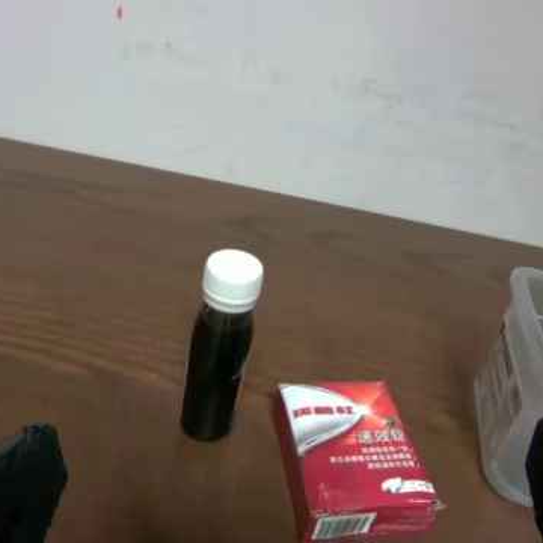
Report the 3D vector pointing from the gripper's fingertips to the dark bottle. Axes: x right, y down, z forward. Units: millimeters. (-31, 0, 156)
